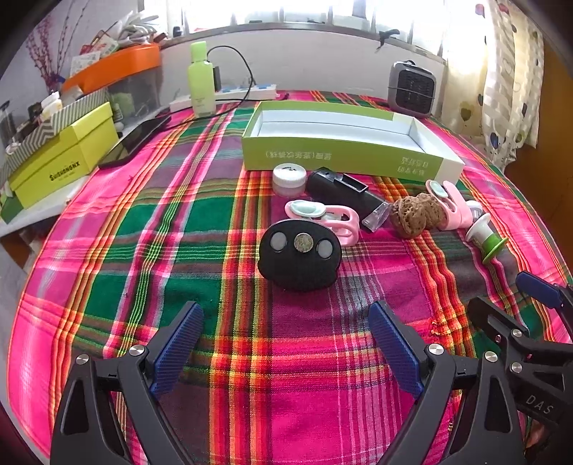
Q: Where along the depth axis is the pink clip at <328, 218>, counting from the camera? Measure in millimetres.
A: 139 mm
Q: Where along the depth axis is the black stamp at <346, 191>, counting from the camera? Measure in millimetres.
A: 153 mm
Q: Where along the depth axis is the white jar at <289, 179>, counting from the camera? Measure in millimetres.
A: 164 mm
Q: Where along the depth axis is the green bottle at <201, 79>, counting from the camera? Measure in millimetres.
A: 291 mm
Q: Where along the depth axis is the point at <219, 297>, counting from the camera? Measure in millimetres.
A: 122 mm
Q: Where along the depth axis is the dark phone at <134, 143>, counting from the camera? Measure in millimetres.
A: 265 mm
